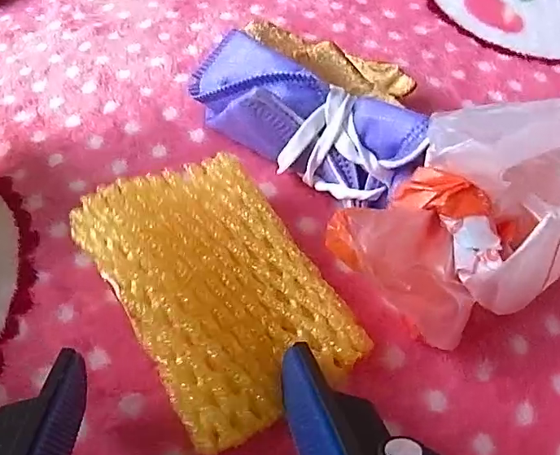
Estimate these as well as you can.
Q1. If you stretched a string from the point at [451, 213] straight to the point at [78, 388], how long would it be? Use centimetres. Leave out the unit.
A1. 9.8

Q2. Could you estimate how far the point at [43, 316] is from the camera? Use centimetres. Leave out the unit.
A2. 14.0

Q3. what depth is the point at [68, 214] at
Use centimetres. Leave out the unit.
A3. 16.5

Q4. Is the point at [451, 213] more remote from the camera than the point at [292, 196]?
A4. Nope.

